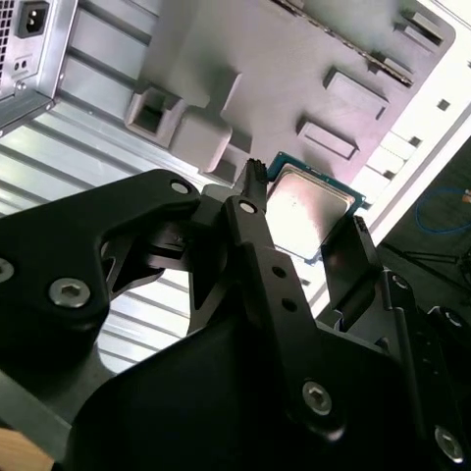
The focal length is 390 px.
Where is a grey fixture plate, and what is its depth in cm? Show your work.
Position in the image: (286, 58)
Endpoints: (153, 35), (409, 100)
Span in pixels = √((409 - 153)² + (100 - 35)²) = 264 px
Real span ≈ 22.4 cm
Distance = focal length × real span / span in pixels = 390 × 22.4 / 264 = 33.1 cm
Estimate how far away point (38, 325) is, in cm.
6.1
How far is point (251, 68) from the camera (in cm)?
32.6
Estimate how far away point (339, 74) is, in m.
0.318
